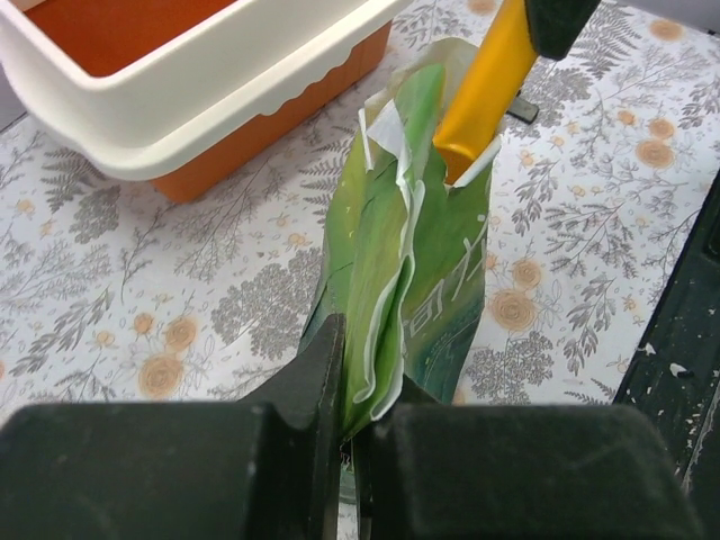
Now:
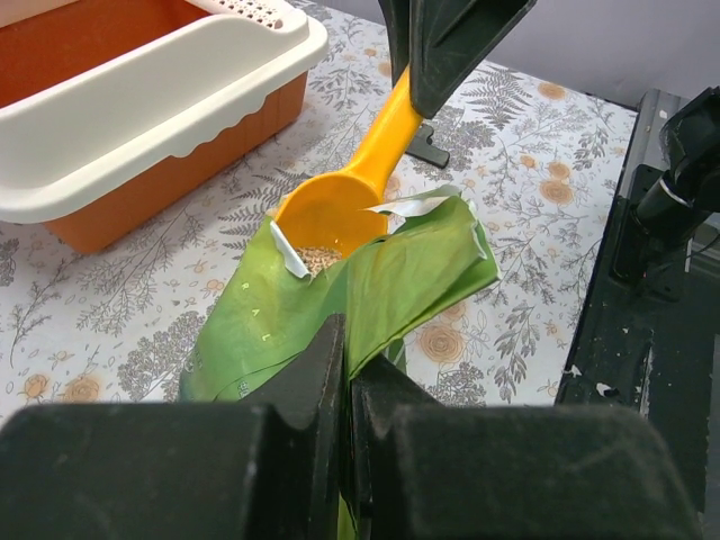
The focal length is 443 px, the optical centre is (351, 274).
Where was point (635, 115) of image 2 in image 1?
out of view
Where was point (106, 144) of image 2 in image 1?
[201, 103]
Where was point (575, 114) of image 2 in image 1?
[691, 59]
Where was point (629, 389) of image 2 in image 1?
[706, 373]
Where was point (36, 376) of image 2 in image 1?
[143, 314]
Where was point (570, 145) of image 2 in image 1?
[679, 99]
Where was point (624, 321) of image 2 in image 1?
[712, 301]
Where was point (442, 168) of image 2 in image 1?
[529, 123]
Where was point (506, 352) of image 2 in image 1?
[579, 325]
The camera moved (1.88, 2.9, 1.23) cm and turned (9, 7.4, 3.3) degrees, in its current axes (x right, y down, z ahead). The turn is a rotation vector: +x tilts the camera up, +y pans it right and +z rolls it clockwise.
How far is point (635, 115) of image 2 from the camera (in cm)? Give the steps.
Match in image 1: out of view, so can't triangulate
Depth ≈ 62.8 cm
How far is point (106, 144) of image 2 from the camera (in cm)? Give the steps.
Match in image 1: (201, 103)
Lens distortion: small
With the camera's turn undone = (201, 103) rotated by (-9, -7.4, -3.3) degrees = (135, 183)
Disparity in y = 183 - 144 = 39 px
Pixels from centre = 183 - 274 = -91 px
Depth = (focal length · move down - pixels from centre · move ahead) / disparity = (443 · 2.9 - (-91) · 1.23) / 39 = (1284.7 - (-111.93)) / 39 = 1396.63 / 39 = 35.8 cm
